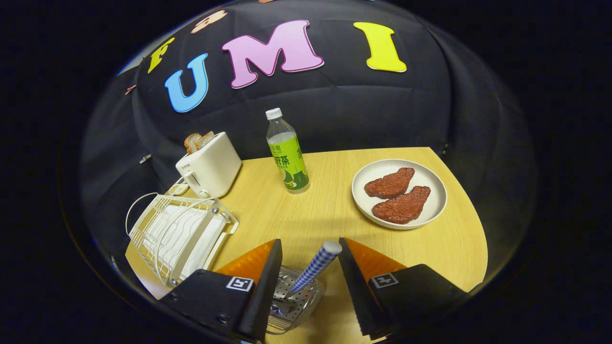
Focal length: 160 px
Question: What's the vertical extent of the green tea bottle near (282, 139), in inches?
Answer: 7.8

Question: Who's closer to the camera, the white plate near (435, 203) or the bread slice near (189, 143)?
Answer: white plate

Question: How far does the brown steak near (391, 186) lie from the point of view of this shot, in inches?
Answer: 11.3

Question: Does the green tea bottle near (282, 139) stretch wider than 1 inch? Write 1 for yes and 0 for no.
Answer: 1

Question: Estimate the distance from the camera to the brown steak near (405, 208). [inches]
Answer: 9.2

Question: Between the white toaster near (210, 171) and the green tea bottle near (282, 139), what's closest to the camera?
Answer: green tea bottle

